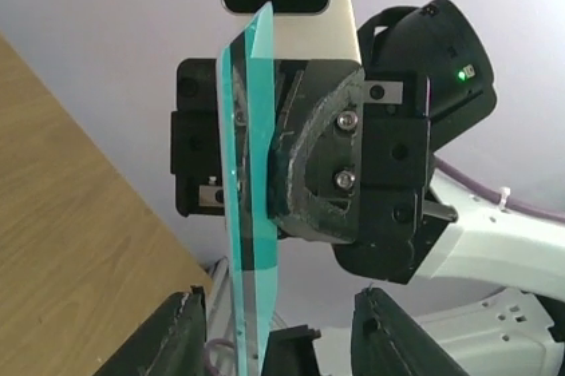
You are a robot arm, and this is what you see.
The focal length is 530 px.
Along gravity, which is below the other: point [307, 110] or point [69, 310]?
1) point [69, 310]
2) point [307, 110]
1) point [69, 310]
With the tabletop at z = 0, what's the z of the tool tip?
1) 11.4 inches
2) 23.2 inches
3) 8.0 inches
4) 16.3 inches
1) 11.4 inches
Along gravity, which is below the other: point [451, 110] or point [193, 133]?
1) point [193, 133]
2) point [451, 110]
1) point [193, 133]
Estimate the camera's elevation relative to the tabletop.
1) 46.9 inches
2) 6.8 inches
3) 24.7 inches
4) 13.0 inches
4) 13.0 inches
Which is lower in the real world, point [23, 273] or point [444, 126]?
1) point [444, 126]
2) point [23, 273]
2) point [23, 273]
